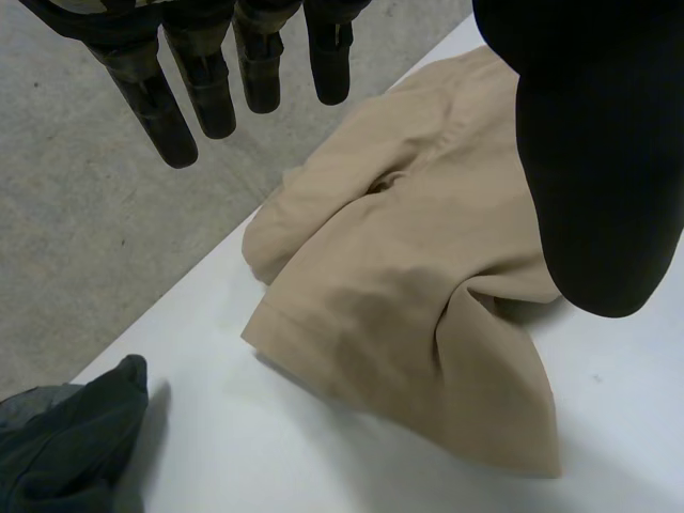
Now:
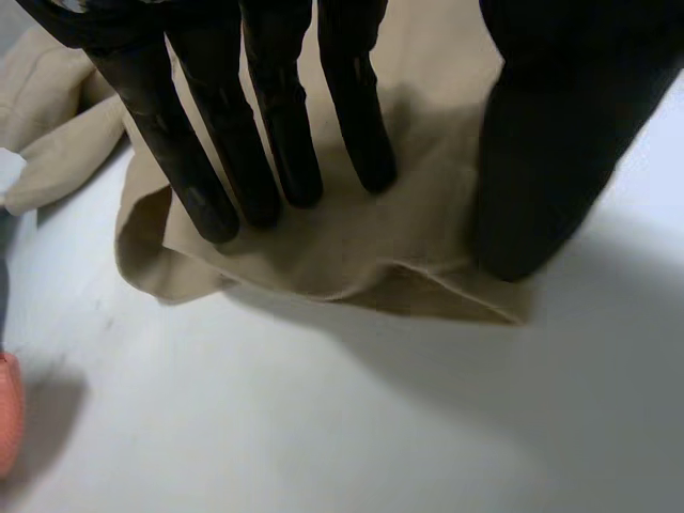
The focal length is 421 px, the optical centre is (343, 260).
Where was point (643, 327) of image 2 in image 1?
out of view
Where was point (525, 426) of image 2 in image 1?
out of view
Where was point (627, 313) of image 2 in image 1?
out of view
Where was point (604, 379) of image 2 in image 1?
out of view
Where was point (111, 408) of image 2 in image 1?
out of view
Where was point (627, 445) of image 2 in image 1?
out of view
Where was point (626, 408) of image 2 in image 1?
out of view
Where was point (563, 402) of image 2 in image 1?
out of view
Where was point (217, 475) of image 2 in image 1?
out of view
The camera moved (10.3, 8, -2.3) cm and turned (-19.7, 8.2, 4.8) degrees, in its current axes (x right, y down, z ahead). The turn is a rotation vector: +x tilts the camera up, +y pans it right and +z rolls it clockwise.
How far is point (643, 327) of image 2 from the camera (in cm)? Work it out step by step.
Match in image 1: out of view, so can't triangulate
Depth ≈ 10.3 cm
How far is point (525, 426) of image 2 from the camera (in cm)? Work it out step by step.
Match in image 1: out of view, so can't triangulate
Depth ≈ 10.5 cm
